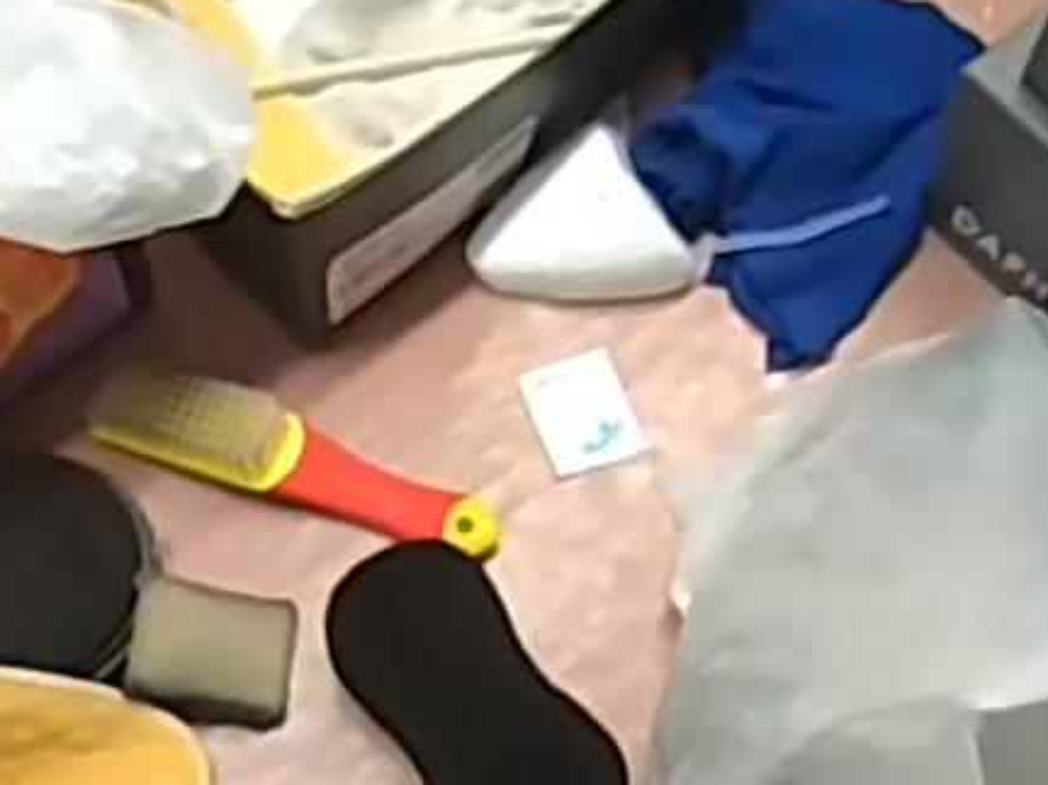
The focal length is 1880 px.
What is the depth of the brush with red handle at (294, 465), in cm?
69.1
